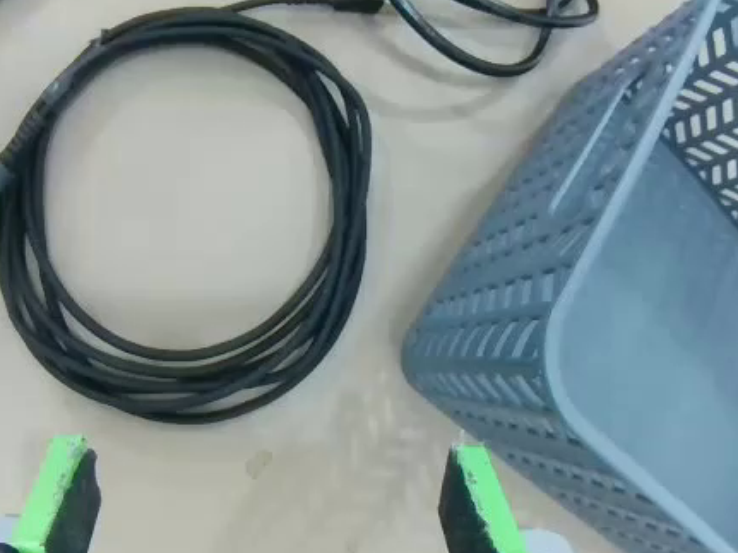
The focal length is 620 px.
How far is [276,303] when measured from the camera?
0.254m

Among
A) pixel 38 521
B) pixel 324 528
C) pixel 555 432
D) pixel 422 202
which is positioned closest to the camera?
pixel 38 521

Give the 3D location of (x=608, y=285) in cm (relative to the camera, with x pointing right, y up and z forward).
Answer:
(12.3, -0.4, 30.5)

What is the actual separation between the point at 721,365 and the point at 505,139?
18.8cm

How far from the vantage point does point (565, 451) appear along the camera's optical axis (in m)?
0.176

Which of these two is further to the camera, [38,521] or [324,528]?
[324,528]

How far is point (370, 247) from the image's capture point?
0.271 metres

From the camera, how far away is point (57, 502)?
9.8cm

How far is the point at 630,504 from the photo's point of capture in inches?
7.09

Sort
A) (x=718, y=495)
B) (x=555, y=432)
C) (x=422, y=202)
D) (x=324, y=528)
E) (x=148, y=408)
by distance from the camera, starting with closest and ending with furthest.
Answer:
(x=555, y=432), (x=148, y=408), (x=324, y=528), (x=422, y=202), (x=718, y=495)

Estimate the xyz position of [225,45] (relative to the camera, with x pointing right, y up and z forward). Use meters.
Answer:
(-0.062, 0.101, 0.255)

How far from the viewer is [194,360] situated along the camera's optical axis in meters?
0.234

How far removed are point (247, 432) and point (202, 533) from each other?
4.6 centimetres

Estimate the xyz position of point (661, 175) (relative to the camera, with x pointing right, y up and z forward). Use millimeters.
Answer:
(167, 58, 327)

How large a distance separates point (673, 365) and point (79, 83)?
12.78 inches

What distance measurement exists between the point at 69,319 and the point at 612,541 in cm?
27.7

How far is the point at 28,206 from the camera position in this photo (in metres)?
0.217

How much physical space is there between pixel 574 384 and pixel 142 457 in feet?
0.659

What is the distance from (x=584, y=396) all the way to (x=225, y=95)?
22.0 cm

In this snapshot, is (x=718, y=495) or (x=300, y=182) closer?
(x=300, y=182)

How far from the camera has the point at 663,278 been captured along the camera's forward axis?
12.52 inches

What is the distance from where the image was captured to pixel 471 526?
0.110 m

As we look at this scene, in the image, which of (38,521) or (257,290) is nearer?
(38,521)
